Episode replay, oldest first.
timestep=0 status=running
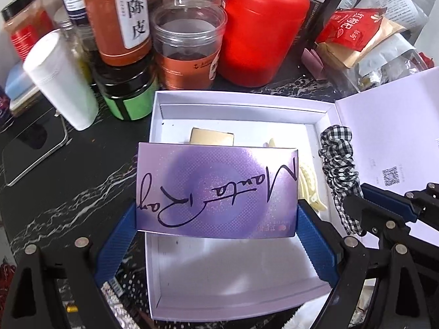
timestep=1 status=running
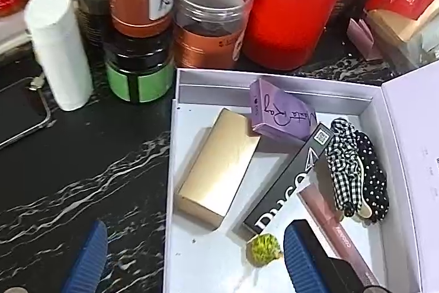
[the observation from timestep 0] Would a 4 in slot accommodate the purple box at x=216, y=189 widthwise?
Yep.
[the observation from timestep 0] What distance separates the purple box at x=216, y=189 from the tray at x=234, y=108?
5.9 in or so.
